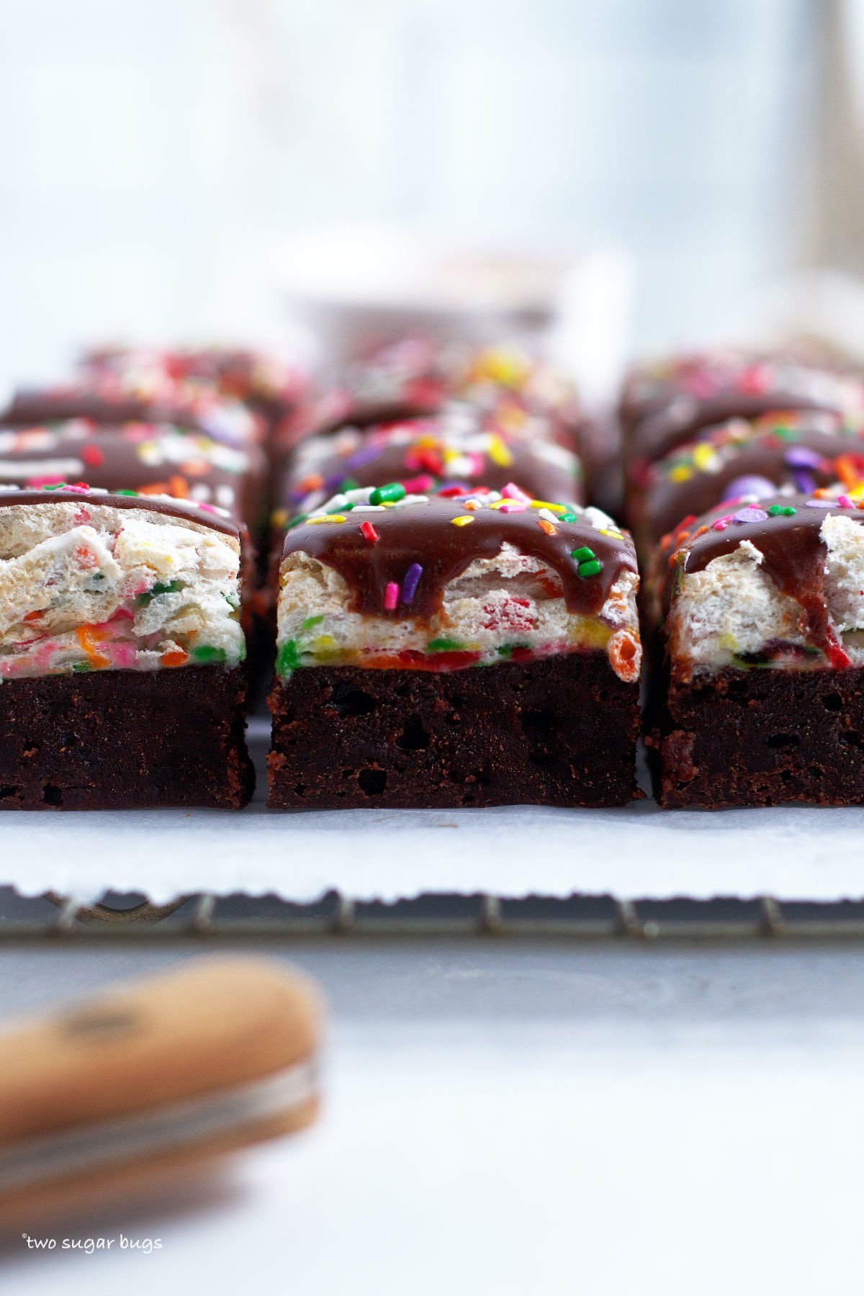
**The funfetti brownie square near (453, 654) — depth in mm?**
Depth: 266 millimeters.

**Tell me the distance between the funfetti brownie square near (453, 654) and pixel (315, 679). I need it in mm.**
I'd say 19 millimeters.

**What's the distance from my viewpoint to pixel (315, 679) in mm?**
About 267 millimeters from the camera.

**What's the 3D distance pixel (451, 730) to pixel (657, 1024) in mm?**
My estimate is 52 millimeters.

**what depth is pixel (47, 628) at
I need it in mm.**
Approximately 267 millimeters.

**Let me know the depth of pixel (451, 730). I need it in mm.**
Roughly 269 millimeters.

